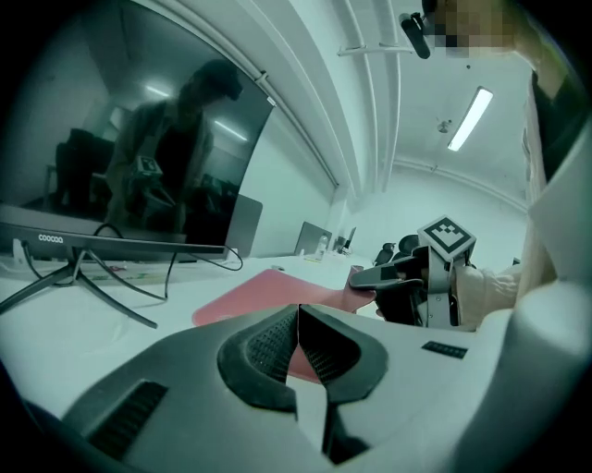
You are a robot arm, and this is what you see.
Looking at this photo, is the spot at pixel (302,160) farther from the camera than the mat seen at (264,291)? Yes
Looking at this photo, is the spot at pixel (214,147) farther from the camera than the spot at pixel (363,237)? No
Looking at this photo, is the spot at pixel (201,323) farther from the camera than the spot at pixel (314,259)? No
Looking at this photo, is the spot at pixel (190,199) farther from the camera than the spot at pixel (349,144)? No
